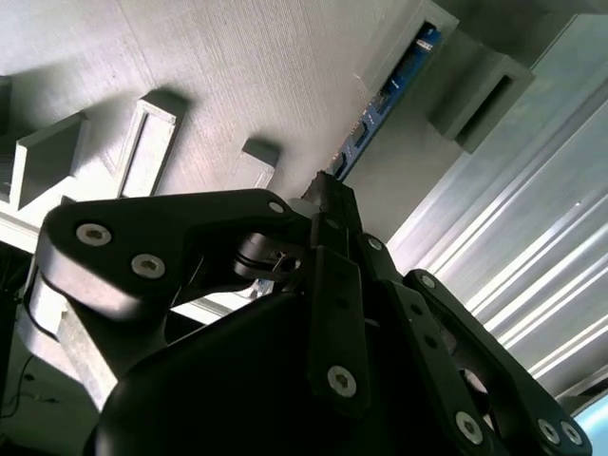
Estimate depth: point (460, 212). Close to 197mm.
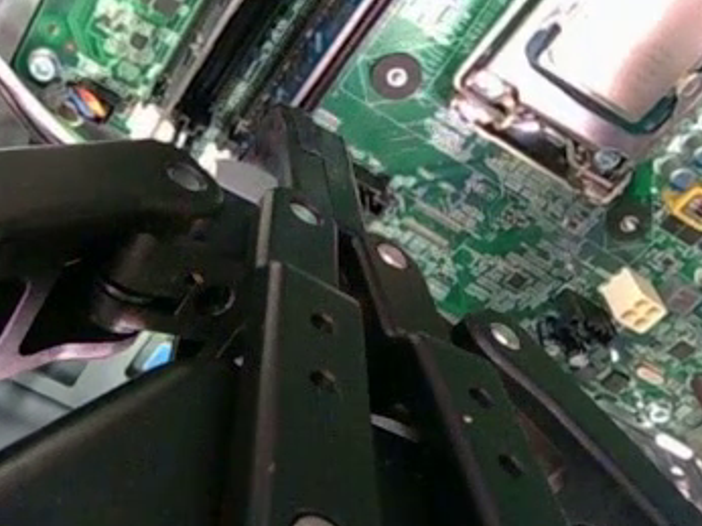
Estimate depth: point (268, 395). Close to 80mm.
